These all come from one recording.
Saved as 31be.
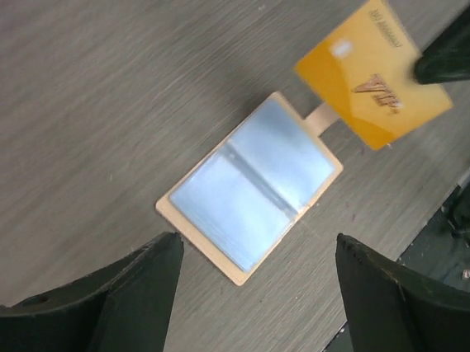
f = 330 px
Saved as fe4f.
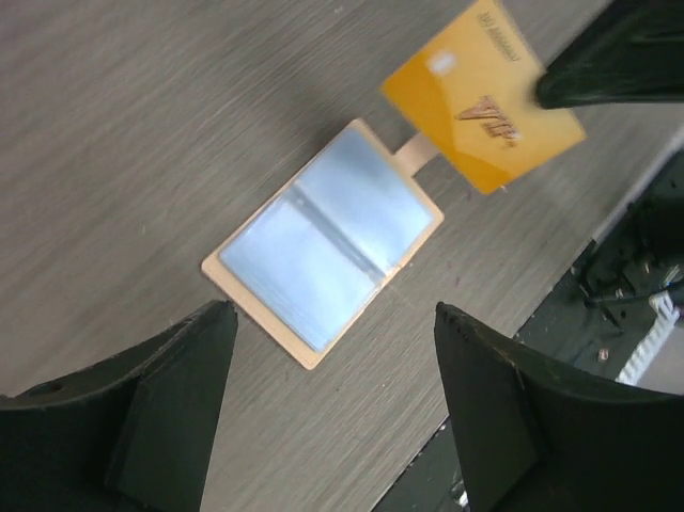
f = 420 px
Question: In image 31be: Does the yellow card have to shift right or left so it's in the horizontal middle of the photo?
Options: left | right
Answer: left

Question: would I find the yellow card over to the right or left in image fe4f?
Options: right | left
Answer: right

